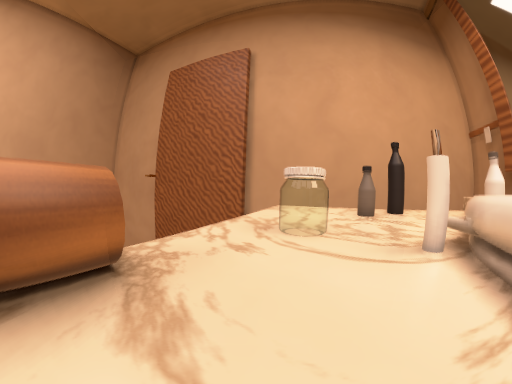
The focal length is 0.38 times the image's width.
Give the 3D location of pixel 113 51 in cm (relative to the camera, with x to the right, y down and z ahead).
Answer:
(-169.9, -167.5, 142.2)

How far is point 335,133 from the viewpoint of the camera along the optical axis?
1078mm

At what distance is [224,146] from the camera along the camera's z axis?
4.072ft

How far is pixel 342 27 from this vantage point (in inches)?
39.97

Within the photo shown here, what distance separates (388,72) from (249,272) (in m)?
1.505

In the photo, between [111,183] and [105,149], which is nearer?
[111,183]

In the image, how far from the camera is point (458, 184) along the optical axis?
782mm

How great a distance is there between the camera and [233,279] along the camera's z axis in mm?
116

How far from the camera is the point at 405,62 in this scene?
2.873ft

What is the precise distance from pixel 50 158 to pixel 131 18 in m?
1.604

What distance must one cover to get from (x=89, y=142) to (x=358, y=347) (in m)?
2.326

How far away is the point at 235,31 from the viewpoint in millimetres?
1309

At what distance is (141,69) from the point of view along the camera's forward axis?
1718 millimetres

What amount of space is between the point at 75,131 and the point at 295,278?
2245 millimetres

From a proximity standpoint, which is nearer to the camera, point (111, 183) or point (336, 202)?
point (111, 183)

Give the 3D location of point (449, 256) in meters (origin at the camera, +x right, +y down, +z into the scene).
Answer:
(0.189, 0.063, 0.113)

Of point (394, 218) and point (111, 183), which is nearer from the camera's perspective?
point (111, 183)

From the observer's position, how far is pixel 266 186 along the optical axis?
1221 millimetres

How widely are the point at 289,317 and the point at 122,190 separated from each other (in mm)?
2198

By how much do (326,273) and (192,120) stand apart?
1.447 meters

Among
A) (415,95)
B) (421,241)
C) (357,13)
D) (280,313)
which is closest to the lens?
(280,313)

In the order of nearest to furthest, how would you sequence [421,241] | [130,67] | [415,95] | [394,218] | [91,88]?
[421,241] < [394,218] < [415,95] < [91,88] < [130,67]

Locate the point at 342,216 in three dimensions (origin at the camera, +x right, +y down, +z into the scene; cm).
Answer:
(21.4, 6.1, 44.5)
